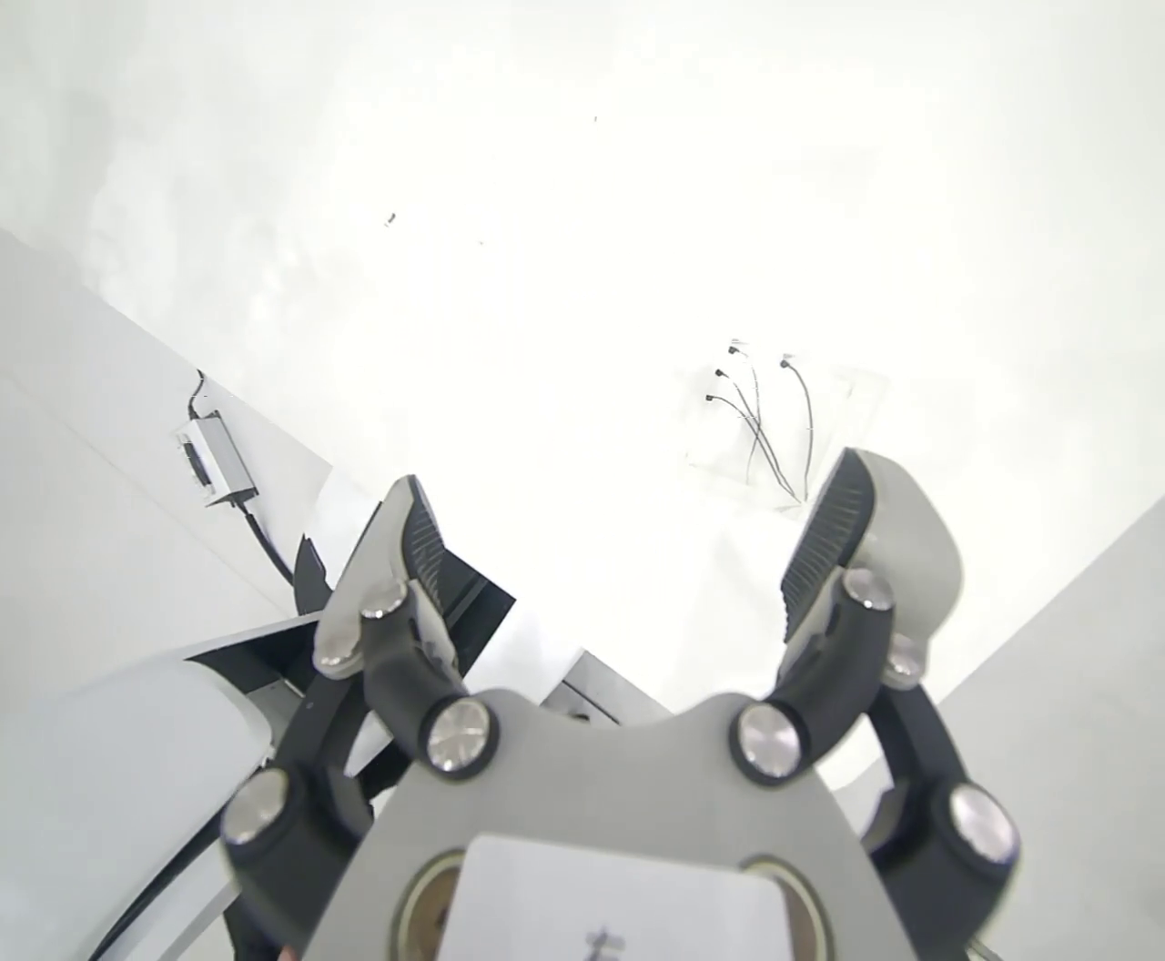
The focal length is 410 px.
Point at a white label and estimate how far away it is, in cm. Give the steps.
Pixel: (528, 899)
Edge pixels: (454, 897), (783, 897)
Size in the image = 783 − 454 = 329 px
Real size ≈ 3.5 cm
Depth = focal length × real size / size in the image = 410 × 3.5 / 329 = 4.4 cm
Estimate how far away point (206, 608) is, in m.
1.42
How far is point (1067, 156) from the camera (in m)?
0.21
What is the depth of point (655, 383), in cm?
28.5
